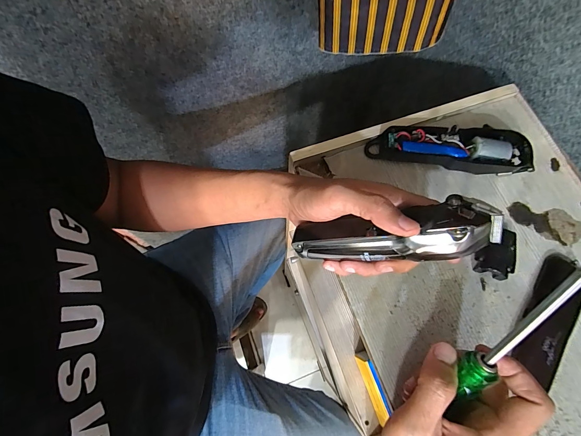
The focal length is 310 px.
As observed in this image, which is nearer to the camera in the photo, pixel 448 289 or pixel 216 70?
pixel 448 289

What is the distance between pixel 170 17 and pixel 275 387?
0.669m

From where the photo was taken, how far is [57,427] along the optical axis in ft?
0.650

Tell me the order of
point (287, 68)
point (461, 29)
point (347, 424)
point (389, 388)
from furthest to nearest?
point (347, 424)
point (287, 68)
point (461, 29)
point (389, 388)

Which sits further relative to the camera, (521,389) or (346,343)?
(346,343)

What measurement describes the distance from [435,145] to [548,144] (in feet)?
0.498

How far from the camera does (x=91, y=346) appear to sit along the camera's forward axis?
0.244 m

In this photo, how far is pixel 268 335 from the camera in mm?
1138

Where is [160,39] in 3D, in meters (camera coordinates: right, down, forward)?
(-0.180, -0.246, 0.428)

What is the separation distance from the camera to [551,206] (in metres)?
0.344

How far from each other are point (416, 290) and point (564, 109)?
0.297 meters

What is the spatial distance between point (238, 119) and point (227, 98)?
2.73 inches

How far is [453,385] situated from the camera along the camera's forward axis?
0.215 metres

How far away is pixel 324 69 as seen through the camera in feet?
1.990

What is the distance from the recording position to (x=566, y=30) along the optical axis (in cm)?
34.9

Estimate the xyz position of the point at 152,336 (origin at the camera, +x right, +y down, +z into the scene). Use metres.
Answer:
(-0.149, 0.128, 0.335)

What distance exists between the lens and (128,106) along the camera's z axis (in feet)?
1.656

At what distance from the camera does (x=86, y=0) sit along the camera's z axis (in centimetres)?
35.0

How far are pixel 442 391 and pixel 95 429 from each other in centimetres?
24.9

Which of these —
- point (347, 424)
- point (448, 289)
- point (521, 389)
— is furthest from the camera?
point (347, 424)

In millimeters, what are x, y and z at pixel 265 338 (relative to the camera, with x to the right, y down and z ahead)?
(-91, 441, 1135)

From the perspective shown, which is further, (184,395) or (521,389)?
(184,395)

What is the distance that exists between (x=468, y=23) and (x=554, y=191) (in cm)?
28.4
